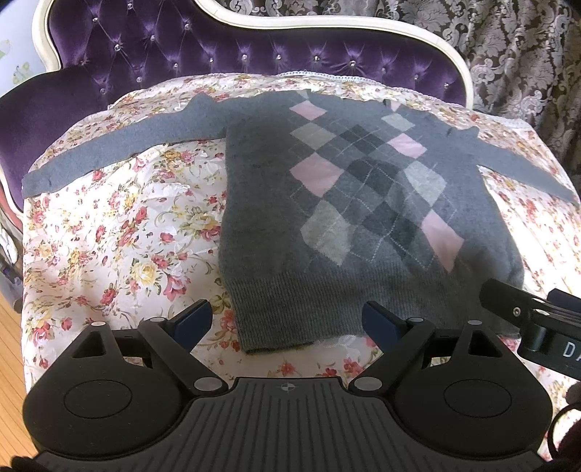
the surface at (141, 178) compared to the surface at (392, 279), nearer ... the surface at (392, 279)
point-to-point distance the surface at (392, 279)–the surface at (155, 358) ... 186 mm
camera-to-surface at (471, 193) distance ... 289 mm
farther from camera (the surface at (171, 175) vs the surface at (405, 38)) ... the surface at (405, 38)
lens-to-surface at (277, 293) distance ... 207 mm
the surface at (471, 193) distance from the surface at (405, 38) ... 512 mm
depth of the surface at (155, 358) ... 72 mm
